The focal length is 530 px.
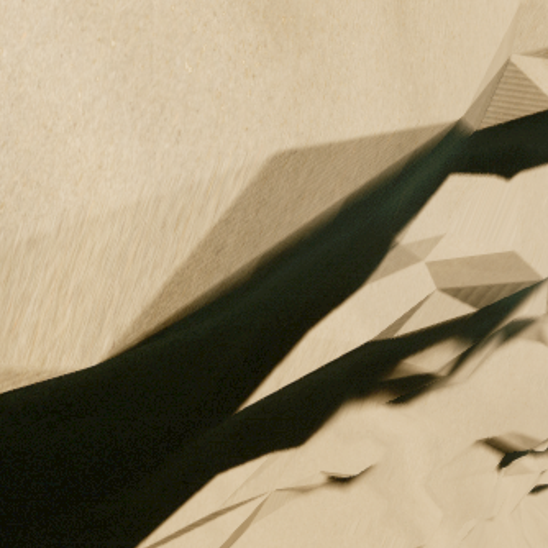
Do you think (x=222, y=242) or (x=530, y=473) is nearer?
(x=222, y=242)

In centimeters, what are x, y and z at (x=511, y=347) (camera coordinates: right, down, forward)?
(318, 98, 677)

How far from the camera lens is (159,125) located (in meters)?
1.47

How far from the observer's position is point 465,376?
6387 millimetres

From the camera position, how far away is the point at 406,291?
3.99m

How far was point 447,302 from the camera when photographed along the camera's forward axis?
15.1ft

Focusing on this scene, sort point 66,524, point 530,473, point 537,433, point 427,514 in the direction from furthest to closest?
point 530,473 > point 537,433 > point 427,514 > point 66,524

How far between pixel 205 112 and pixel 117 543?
3.31 m

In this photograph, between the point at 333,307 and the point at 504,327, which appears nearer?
the point at 333,307

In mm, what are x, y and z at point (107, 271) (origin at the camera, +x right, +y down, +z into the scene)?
(-448, -3, 1469)

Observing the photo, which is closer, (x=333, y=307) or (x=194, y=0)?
(x=194, y=0)

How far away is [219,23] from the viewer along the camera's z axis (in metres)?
1.60

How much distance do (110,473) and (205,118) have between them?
2323 mm

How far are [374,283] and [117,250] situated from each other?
262 centimetres

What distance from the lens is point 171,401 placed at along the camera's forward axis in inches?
109

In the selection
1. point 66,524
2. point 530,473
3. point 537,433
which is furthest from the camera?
point 530,473

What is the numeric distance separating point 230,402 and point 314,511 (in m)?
2.77

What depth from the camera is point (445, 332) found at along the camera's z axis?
5108mm

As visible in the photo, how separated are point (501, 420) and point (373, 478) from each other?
6.77ft

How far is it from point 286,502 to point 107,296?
14.4ft

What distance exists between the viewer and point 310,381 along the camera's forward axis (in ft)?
15.1

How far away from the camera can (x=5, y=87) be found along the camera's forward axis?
1.30 metres

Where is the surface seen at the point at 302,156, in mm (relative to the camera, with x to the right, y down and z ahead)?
(103, -392, 1792)
